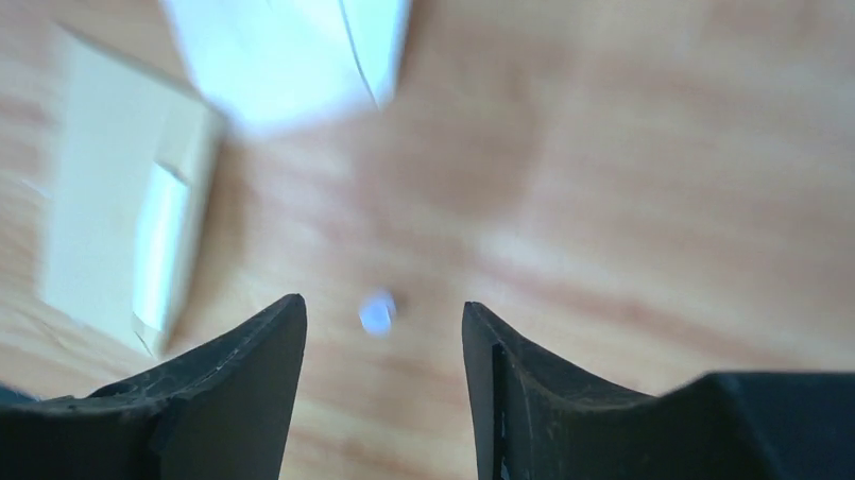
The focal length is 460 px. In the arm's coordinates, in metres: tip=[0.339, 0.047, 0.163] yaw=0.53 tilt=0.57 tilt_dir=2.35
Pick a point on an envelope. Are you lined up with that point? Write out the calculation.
Envelope: at (290, 61)
Where the gripper would land: (432, 204)
Error right in the picture: about -0.087 m
Error up in the picture: about 0.088 m
Picture right, in the arm's axes = (cos(yaw), sin(yaw)) = (cos(0.53), sin(0.53)) = (0.863, 0.506)
Picture up, in the arm's axes = (-sin(yaw), cos(yaw)) = (-0.506, 0.863)
Move = error right * picture right + error up * picture up = -0.087 * (0.863, 0.506) + 0.088 * (-0.506, 0.863) = (-0.120, 0.032) m
New position = tip + move = (0.339, 0.047) + (-0.120, 0.032) = (0.219, 0.079) m
Length of the move = sqrt((-0.120)^2 + 0.032^2) = 0.124 m
Lined up (within 0.02 m)? 0.124 >= 0.02, so no
